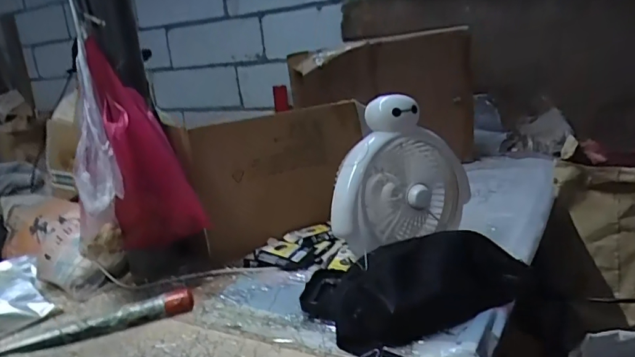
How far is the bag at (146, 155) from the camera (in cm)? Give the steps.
Opposite edges: (92, 37), (158, 246)
True span: about 35.7 cm
Span in the image = sqrt((158 - 92)^2 + (246 - 37)^2) = 219 px
Focal length: about 480 px
Distance = focal length * true span / span in the image = 480 * 35.7 / 219 = 78.2 cm
